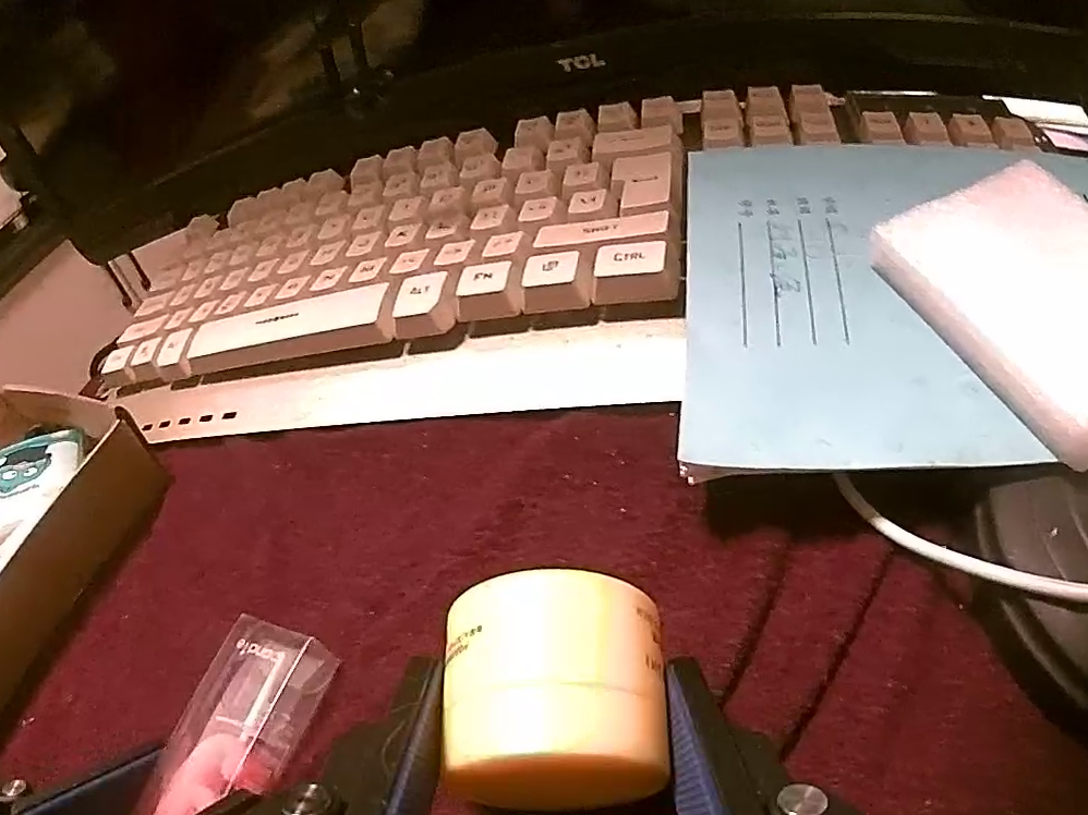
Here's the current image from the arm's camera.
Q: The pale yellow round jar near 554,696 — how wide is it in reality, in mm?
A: Close to 37 mm.
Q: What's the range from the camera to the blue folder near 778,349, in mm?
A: The blue folder near 778,349 sits about 152 mm away.
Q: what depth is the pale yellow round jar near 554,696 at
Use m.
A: Roughly 0.101 m from the viewpoint.
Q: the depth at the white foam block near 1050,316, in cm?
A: About 11.9 cm from the camera.
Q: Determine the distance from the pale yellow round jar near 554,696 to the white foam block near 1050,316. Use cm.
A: approx 13.7 cm
